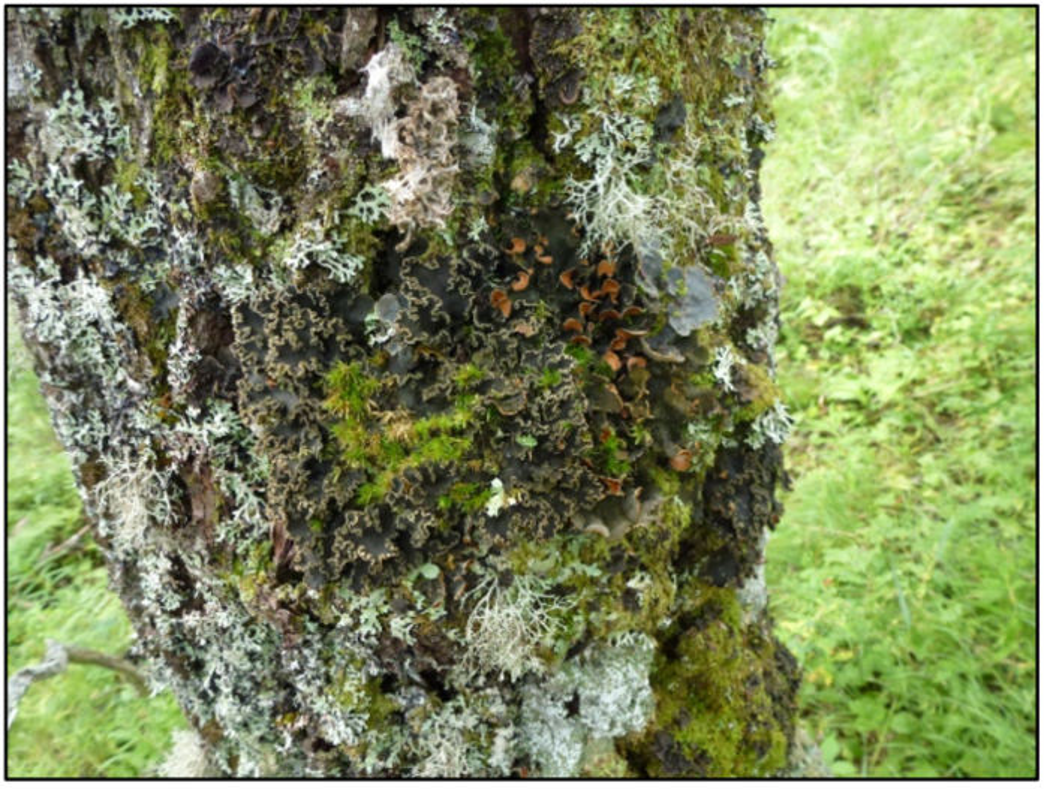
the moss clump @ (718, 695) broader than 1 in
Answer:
Yes
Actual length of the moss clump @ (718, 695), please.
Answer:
3.5 in
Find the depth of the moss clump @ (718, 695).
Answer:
16.4 in
